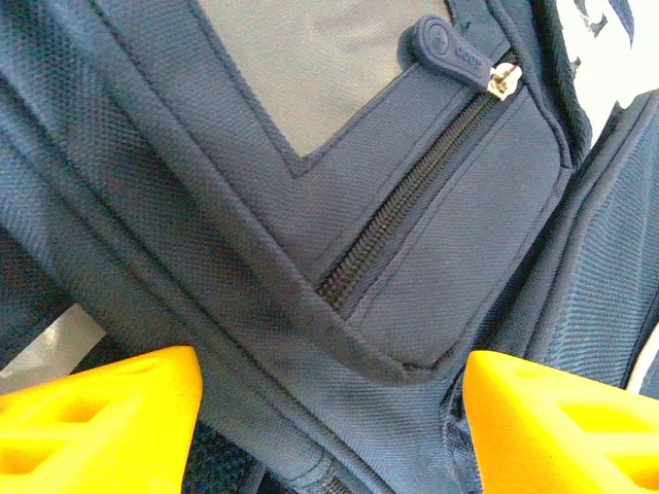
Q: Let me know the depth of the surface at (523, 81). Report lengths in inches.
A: 5.9 in
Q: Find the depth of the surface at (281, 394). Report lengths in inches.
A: 4.0 in
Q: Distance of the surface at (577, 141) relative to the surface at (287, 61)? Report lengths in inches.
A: 5.1 in
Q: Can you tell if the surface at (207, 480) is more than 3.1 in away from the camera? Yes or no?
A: yes
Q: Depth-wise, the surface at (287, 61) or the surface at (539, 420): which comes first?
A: the surface at (539, 420)
